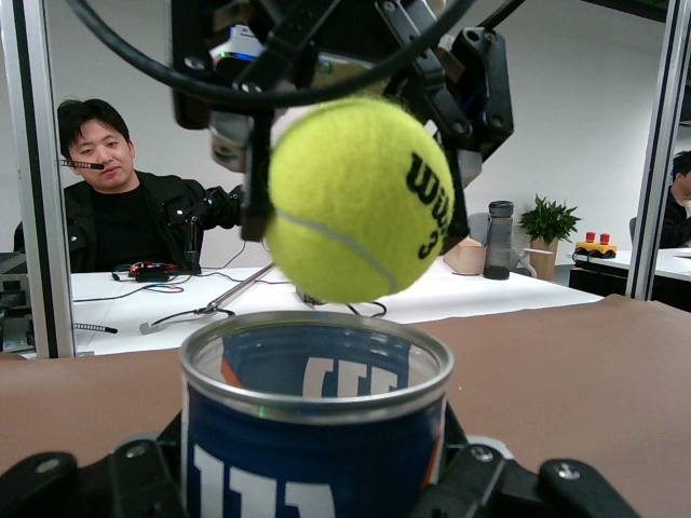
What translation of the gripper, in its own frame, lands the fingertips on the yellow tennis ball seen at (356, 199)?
right 1.3 cm / up 8.5 cm / back 2.5 cm
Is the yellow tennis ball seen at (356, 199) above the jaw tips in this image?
yes
